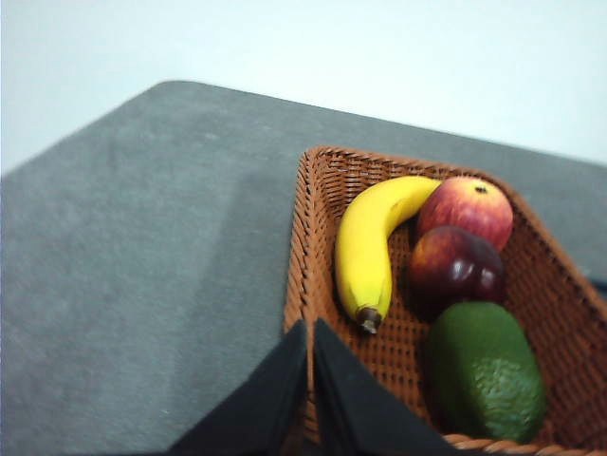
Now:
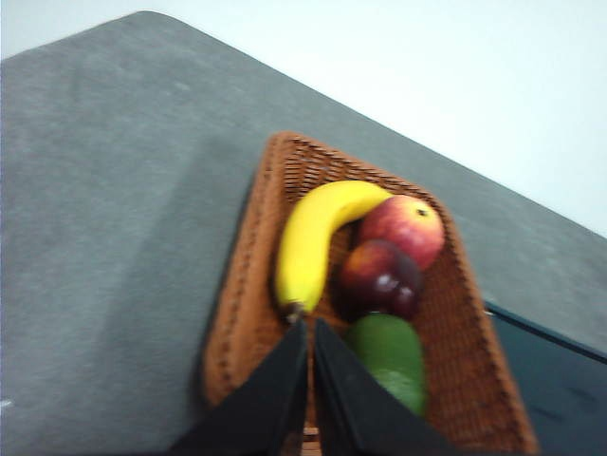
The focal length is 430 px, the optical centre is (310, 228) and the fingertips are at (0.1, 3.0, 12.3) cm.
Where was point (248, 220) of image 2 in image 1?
[296, 235]
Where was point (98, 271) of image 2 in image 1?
[160, 317]
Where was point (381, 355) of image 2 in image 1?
[477, 344]
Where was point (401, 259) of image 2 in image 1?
[472, 241]
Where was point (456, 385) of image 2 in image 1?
[572, 370]
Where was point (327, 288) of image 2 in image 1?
[396, 291]
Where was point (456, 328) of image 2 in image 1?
[554, 305]
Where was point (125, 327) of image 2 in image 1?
[196, 367]
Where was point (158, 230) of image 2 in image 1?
[212, 268]
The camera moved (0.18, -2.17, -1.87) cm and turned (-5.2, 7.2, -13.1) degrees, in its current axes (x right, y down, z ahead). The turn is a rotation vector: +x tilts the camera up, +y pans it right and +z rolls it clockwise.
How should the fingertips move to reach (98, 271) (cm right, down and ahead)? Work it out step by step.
Match in image 1: (160, 317)
Lens distortion: small
With the camera's turn undone = (160, 317) rotated by (5.2, -7.2, 13.1) degrees = (86, 237)
Disparity in y = 237 - 271 = -34 px
Pixels from centre = 237 - 228 = 9 px
Depth = (focal length × move down - pixels from centre × move ahead) / disparity = (430 × (-2.17) - 9 × (-1.87)) / (-34) = (-933.1 - (-16.83)) / (-34) = -916.27 / (-34) = 26.9 cm
Right of the camera = (x - centre x) × depth / focal length = (98 - 310) × 26.9 / 430 = -13.3 cm
Down from the camera = (y - centre y) × depth / focal length = (271 - 228) × 26.9 / 430 = 2.7 cm
From the fingertips = (right, down, depth) - fingertips = (-13.3, 2.7, 26.9) - (0.1, 3.0, 12.3) = (-13.4, -0.3, 14.6) cm
Would the fingertips close on that exact spot? no
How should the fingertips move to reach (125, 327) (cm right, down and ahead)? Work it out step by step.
Match in image 1: (196, 367)
Lens distortion: small
With the camera's turn undone = (196, 367) rotated by (5.2, -7.2, 13.1) degrees = (114, 295)
Disparity in y = 295 - 327 = -32 px
Pixels from centre = 295 - 228 = 67 px
Depth = (focal length × move down - pixels from centre × move ahead) / disparity = (430 × (-2.17) - 67 × (-1.87)) / (-32) = (-933.1 - (-125.29)) / (-32) = -807.81 / (-32) = 25.2 cm
Right of the camera = (x - centre x) × depth / focal length = (125 - 310) × 25.2 / 430 = -10.8 cm
Down from the camera = (y - centre y) × depth / focal length = (327 - 228) × 25.2 / 430 = 5.8 cm
From the fingertips = (right, down, depth) - fingertips = (-10.8, 5.8, 25.2) - (0.1, 3.0, 12.3) = (-10.9, 2.8, 12.9) cm
Would the fingertips close on that exact spot? no
